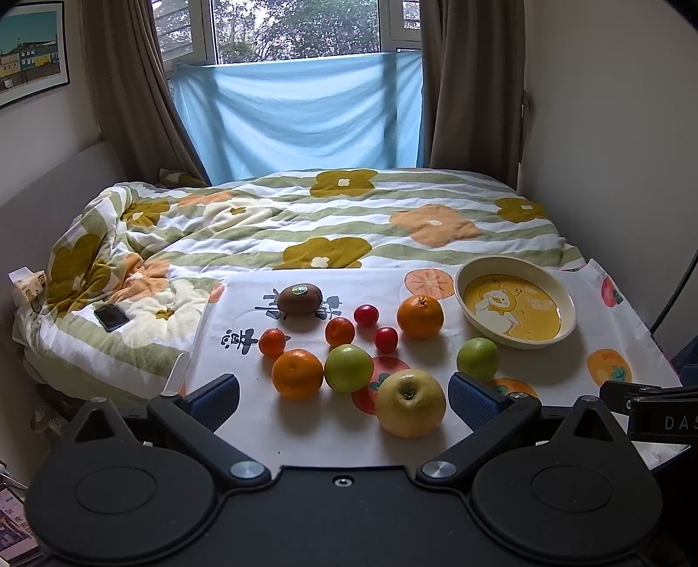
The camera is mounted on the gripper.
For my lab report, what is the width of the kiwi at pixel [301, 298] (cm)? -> roughly 4.4 cm
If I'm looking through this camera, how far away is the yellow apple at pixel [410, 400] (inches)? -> Roughly 11.7 in from the viewpoint.
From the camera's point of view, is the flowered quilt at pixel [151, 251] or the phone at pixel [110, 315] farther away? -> The flowered quilt.
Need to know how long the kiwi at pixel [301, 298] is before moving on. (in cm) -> 6.3 cm.
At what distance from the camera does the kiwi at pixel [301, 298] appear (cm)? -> Roughly 45.5 cm from the viewpoint.
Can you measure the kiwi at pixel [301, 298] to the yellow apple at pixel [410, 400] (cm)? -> Around 22.3 cm, point to point.
